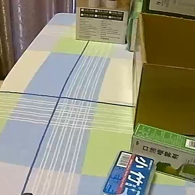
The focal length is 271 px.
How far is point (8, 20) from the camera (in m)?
1.543
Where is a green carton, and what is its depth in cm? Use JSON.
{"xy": [175, 152], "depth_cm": 35.1}
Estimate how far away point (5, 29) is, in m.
1.560
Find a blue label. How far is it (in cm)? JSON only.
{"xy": [128, 185], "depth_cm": 32.3}
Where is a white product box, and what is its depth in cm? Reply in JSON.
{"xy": [104, 3], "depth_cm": 60.4}
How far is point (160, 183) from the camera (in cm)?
36.9
